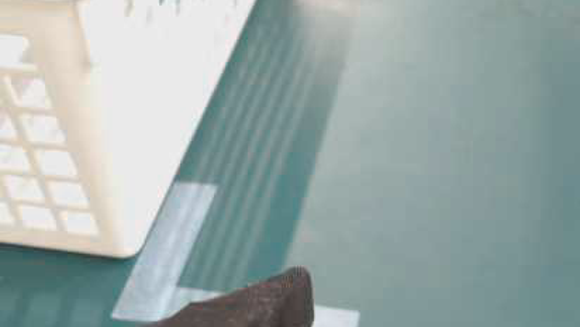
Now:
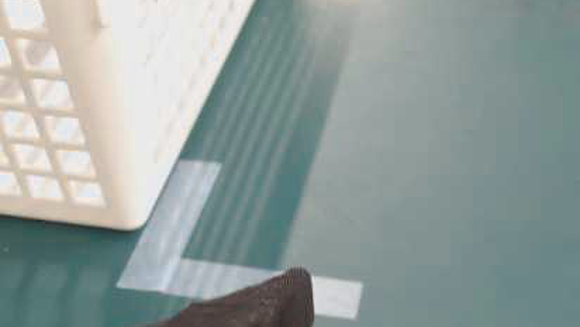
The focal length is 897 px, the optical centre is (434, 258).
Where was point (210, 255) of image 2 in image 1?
[206, 281]
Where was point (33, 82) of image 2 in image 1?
[22, 117]
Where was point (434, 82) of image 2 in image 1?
[432, 96]
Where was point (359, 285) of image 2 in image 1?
[357, 314]
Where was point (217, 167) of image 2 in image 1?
[213, 189]
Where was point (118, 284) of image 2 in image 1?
[113, 314]
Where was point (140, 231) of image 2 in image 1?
[134, 259]
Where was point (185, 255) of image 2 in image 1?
[180, 283]
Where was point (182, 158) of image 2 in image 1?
[177, 180]
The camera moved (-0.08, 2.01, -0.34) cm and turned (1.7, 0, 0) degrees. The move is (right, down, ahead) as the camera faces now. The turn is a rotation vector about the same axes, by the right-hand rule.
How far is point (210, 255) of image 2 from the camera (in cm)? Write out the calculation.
Match in image 1: (206, 281)
Lens distortion: small
Without the rotation = (206, 281) rotated by (-1.7, 0, 0) degrees = (206, 308)
Disparity in y = 308 - 255 = 53 px
Pixels from centre = 308 - 258 = 50 px
Depth = (focal length * move down - pixels from centre * move ahead) / disparity = (897 * 2.01 - 50 * (-0.34)) / 53 = (1802.97 - (-17)) / 53 = 1819.97 / 53 = 34.3 cm
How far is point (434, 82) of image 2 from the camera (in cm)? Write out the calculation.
Match in image 1: (432, 96)
Lens distortion: small
Without the rotation = (432, 96) rotated by (-1.7, 0, 0) degrees = (432, 123)
Disparity in y = 123 - 82 = 41 px
Pixels from centre = 123 - 258 = -135 px
Depth = (focal length * move down - pixels from centre * move ahead) / disparity = (897 * 2.01 - (-135) * (-0.34)) / 41 = (1802.97 - 45.9) / 41 = 1757.07 / 41 = 42.9 cm
